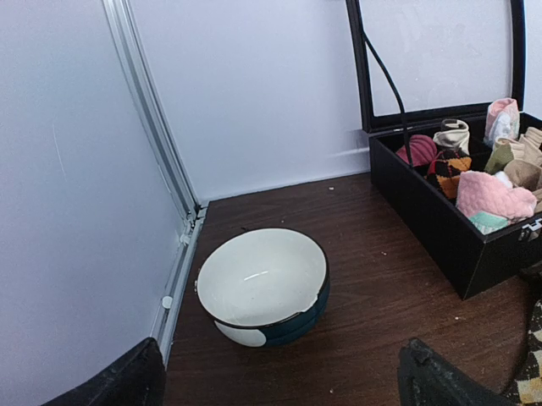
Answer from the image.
1. Up or down in my own frame, to aim at the fabric at <452, 137>?
Needs to go up.
2. Does the black case at <475, 260> lie on the left-hand or right-hand side of the gripper?
Going by the photo, right.
3. can u tell if the fabric at <452, 137> is left or right of gripper
Confirmed: right.
4. Tell me how far into the scene the fabric at <452, 137> sits, measured from the camera. In millimeters, please.
327 millimeters from the camera.
